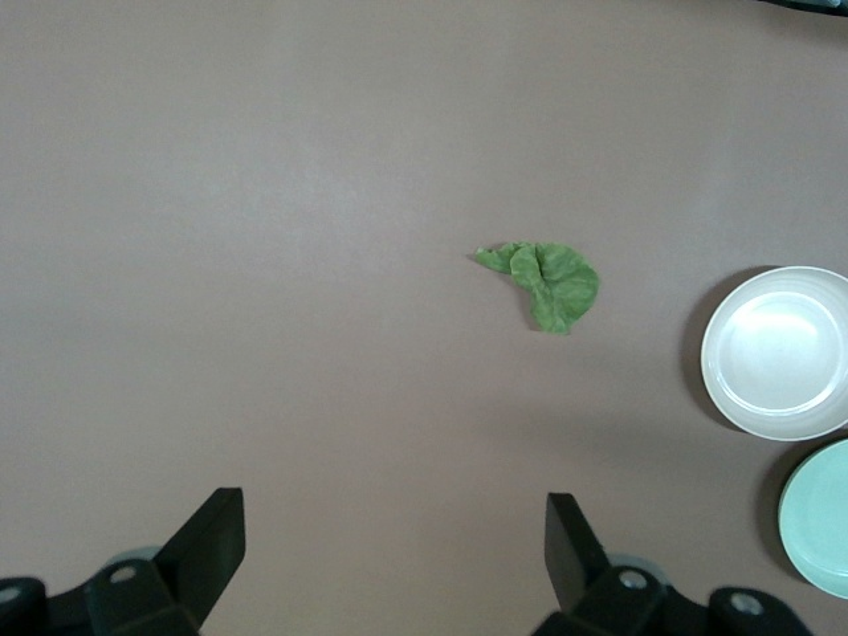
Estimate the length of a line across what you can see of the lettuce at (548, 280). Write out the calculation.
True size ≈ 11.6 cm
Opposite edges: (514, 242), (581, 315)
Size in pixels = √((581 - 514)² + (315 - 242)²) = 99 px
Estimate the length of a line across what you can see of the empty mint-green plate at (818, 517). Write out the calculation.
True size ≈ 15.3 cm
Opposite edges: (812, 453), (812, 583)
Size in pixels = 583 - 453 = 130 px
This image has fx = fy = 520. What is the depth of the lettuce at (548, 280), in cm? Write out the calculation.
Distance from the camera = focal length × true size / size in pixels = 520 × 11.6 / 99 = 60.9 cm
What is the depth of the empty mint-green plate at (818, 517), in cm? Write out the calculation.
Distance from the camera = focal length × true size / size in pixels = 520 × 15.3 / 130 = 61.2 cm
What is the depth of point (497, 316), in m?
0.61
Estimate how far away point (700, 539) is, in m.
0.62
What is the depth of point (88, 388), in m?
0.65
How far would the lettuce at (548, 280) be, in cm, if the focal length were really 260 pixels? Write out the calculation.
Distance from the camera = focal length × true size / size in pixels = 260 × 11.6 / 99 = 30.5 cm
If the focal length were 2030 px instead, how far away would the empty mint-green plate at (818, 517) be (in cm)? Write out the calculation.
Distance from the camera = focal length × true size / size in pixels = 2030 × 15.3 / 130 = 238.9 cm
